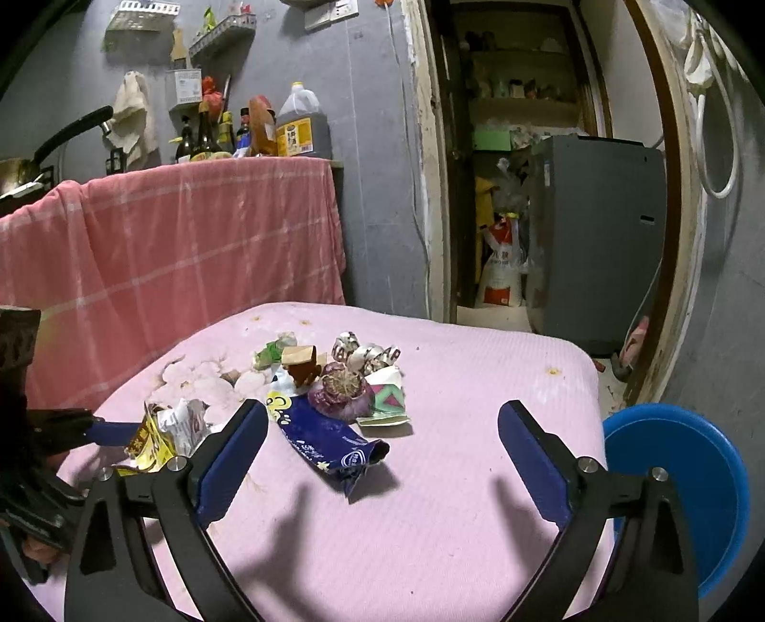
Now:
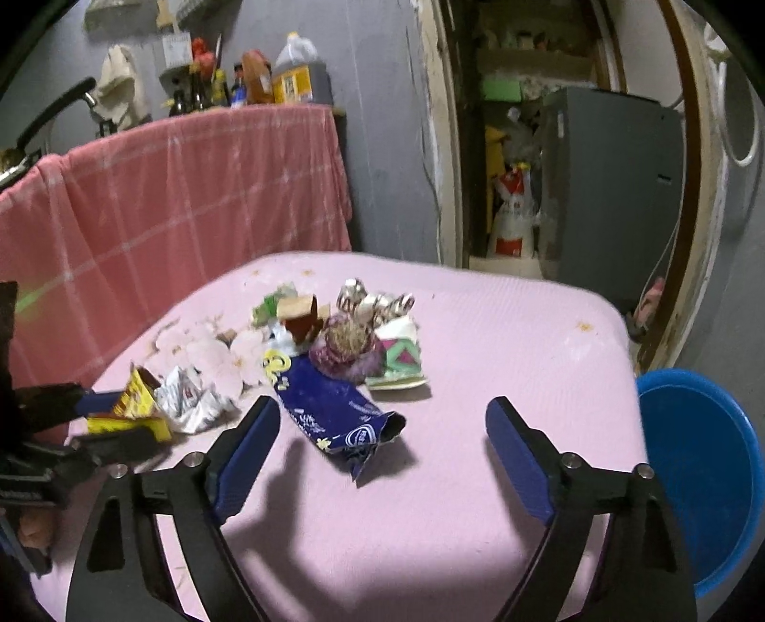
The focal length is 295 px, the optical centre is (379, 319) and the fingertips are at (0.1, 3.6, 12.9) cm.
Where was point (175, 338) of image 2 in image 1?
[182, 373]
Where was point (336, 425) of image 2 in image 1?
[332, 453]
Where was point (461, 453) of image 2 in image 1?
[440, 478]
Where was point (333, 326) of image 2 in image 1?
[330, 372]
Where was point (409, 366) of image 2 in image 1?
[394, 408]
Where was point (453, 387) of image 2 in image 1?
[433, 426]
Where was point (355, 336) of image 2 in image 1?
[349, 381]
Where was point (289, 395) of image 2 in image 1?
[290, 429]
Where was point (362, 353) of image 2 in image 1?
[354, 396]
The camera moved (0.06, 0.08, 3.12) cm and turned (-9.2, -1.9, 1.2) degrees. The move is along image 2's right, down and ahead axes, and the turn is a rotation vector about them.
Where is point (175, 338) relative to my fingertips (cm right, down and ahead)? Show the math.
Match in image 1: (182, 373)
Lens distortion: noticeable, but triangulation still works here
With the camera's turn undone = (182, 373) rotated by (9.2, 1.9, -1.2) degrees = (200, 328)
Parallax in x = 200 − 175 = 25 px
Pixels from centre = 200 − 379 = -179 px
Depth = (focal length × move right − pixels from centre × move ahead) ÷ parallax = (295 × 0.06 − (-179) × 3.12) ÷ 25 = (17.7 − (-558.48)) ÷ 25 = 576.18 ÷ 25 = 23.0 cm
Right of the camera ≈ -19.3 cm
Down from the camera ≈ 1.8 cm
From the fingertips = (right, down, depth) − fingertips = (-19.3, 1.8, 23.0) − (0.1, 3.6, 12.9) = (-19.4, -1.8, 10.1) cm
Is that point where the fingertips would close? no
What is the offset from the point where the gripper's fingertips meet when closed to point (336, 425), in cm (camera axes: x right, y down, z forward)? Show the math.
Match in image 1: (332, 453)
Lens distortion: too large to triangulate
Depth by eye ≈ 12.3 cm
Right of the camera ≈ -1.9 cm
Down from the camera ≈ 4.7 cm
From the fingertips = (right, down, depth) − fingertips = (-1.9, 4.7, 12.3) − (0.1, 3.6, 12.9) = (-2.0, 1.1, -0.6) cm
Is that point where the fingertips would close? yes
